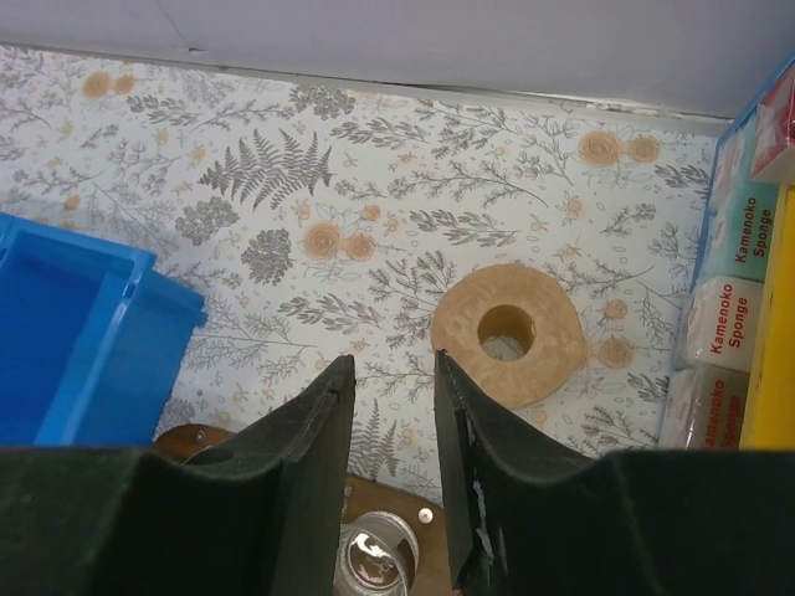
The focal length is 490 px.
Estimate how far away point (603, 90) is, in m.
0.494
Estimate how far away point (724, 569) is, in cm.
3.0
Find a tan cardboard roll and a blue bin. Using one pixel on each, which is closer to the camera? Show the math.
Tan cardboard roll: at (517, 303), depth ≈ 34.6 cm
Blue bin: at (117, 335), depth ≈ 39.2 cm
Depths: 34.6 < 39.2
Answer: tan cardboard roll
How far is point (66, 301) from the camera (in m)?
0.497
